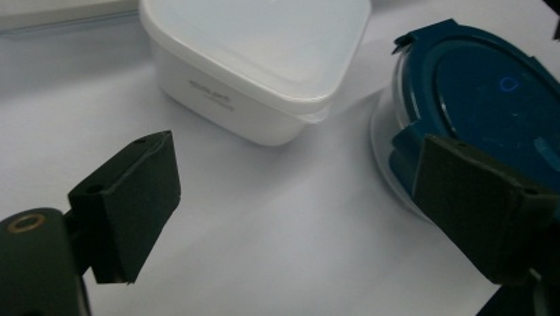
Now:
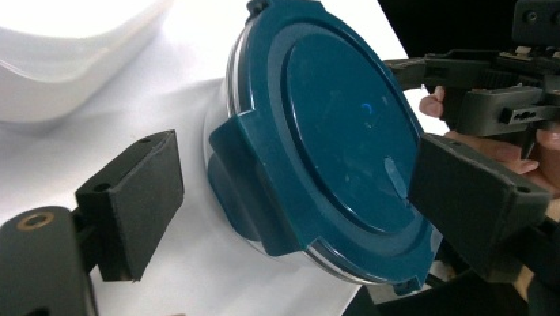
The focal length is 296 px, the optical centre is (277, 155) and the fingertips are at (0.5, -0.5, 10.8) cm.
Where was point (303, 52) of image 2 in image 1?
[447, 63]
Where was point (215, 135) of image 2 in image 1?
[397, 139]
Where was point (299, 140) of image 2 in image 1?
[452, 131]
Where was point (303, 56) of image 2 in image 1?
[448, 66]
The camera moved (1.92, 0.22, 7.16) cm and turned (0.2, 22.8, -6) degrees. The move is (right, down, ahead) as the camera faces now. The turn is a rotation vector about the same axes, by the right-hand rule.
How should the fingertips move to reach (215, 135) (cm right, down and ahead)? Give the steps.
Same point in image 1: (397, 139)
Lens distortion: small
Corrected for the turn = (397, 139) rotated by (-0.2, -22.8, 6) degrees = (274, 147)
Disparity in x = 274 - 215 = 59 px
Pixels from centre = 274 - 277 = -3 px
Depth = (focal length * move right - pixels from centre * move ahead) / disparity = (296 * 1.92 - (-3) * 7.16) / 59 = (568.32 - (-21.48)) / 59 = 589.8 / 59 = 10.0 cm
Right of the camera = (x - centre x) * depth / focal length = (215 - 277) * 10.0 / 296 = -2.1 cm
Down from the camera = (y - centre y) * depth / focal length = (135 - 155) * 10.0 / 296 = -0.7 cm
From the fingertips = (right, down, depth) - fingertips = (-2.1, -0.7, 10.0) - (0.5, -0.5, 10.8) = (-2.6, -0.2, -0.8) cm
Between the fingers? maybe
